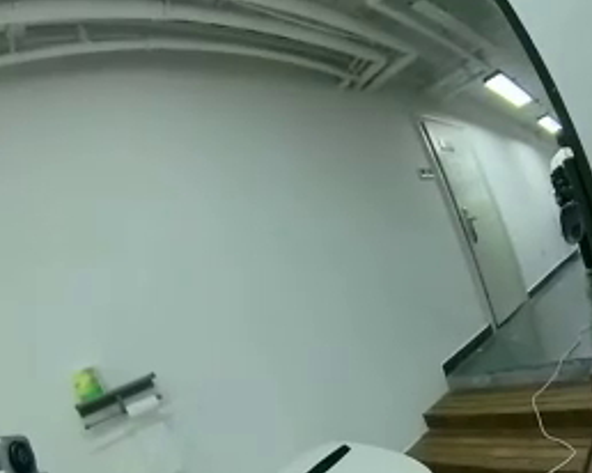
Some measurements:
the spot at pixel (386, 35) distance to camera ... 2.25 m
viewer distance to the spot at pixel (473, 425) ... 1.55 m
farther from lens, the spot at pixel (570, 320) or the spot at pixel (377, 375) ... the spot at pixel (570, 320)
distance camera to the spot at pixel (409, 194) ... 2.58 m
